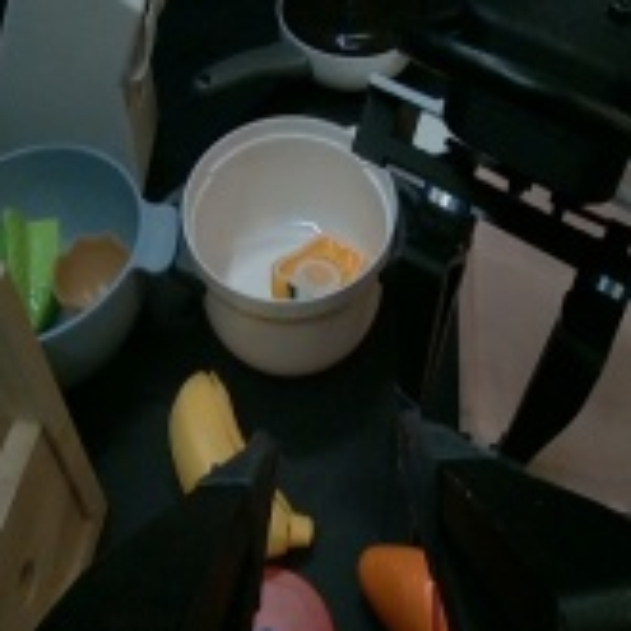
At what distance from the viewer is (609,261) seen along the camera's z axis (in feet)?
0.57

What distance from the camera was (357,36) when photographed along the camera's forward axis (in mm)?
494

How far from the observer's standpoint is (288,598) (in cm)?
29.1

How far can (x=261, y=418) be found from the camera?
1.167 feet

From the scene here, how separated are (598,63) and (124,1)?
1.025 ft

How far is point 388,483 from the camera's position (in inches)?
13.05

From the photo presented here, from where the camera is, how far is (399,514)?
1.054ft

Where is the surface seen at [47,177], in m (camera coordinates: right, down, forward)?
(-0.171, -0.066, 0.388)

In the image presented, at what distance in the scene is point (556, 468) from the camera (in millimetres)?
337

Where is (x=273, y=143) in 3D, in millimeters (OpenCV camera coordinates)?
(-27, -84, 395)

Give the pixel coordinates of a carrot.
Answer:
(411,609)

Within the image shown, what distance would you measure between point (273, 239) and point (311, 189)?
0.117ft

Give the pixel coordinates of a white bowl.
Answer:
(296, 239)

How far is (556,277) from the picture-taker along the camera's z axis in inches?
16.18
